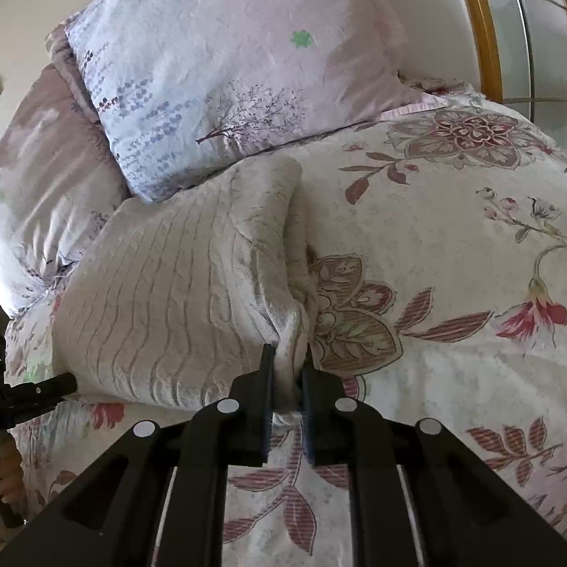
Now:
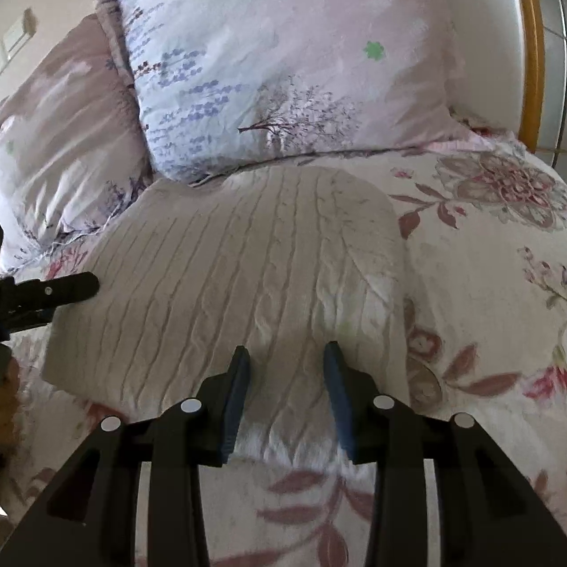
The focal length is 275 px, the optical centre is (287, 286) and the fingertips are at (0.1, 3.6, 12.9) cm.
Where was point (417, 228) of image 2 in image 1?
[366, 192]
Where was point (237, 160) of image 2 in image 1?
[203, 169]
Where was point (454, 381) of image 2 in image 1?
[409, 329]
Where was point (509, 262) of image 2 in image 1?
[466, 204]
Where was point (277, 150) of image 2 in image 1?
[237, 152]
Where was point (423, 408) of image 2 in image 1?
[374, 361]
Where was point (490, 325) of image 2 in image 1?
[448, 268]
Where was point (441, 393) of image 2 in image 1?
[394, 343]
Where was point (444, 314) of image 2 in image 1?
[394, 265]
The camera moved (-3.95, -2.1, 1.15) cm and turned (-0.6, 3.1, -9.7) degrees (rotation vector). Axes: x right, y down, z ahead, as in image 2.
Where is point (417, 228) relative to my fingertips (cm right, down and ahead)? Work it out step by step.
In image 1: (366, 192)
Lens distortion: too large to triangulate
Estimated depth ≈ 20.0 cm
Right of the camera ≈ 10.5 cm
Down from the camera ≈ -4.6 cm
From the fingertips = (right, down, depth) - fingertips = (10.5, -4.6, 20.0) - (0.1, 3.6, 12.9) = (10.4, -8.2, 7.1) cm
Would the fingertips close on that exact spot? no
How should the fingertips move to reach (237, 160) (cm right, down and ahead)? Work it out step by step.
In image 1: (203, 169)
Lens distortion: too large to triangulate
Estimated depth ≈ 30.9 cm
Right of the camera ≈ -6.1 cm
Down from the camera ≈ -15.5 cm
From the fingertips = (right, down, depth) - fingertips = (-6.1, -15.5, 30.9) - (0.1, 3.6, 12.9) = (-6.2, -19.1, 18.0) cm
Would the fingertips close on that exact spot? no
